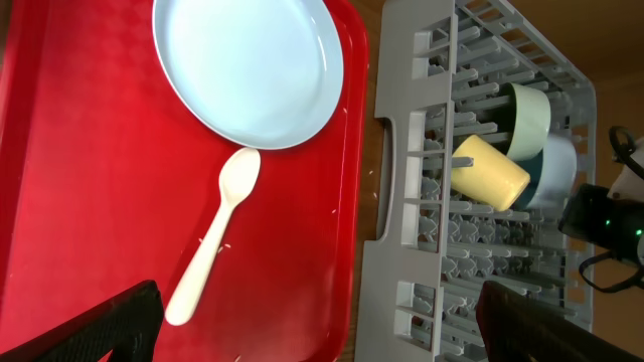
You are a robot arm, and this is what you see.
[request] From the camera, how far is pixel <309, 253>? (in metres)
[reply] 0.345 m from the camera.
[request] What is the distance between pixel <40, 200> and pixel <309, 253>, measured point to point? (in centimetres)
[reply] Close to 22.7 cm.
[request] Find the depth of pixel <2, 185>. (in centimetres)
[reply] It's about 20.3 cm away.
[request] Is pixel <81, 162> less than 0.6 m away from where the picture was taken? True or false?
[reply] true
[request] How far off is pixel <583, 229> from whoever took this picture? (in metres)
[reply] Roughly 0.378 m.
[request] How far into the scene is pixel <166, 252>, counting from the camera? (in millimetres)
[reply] I'd estimate 263 mm.
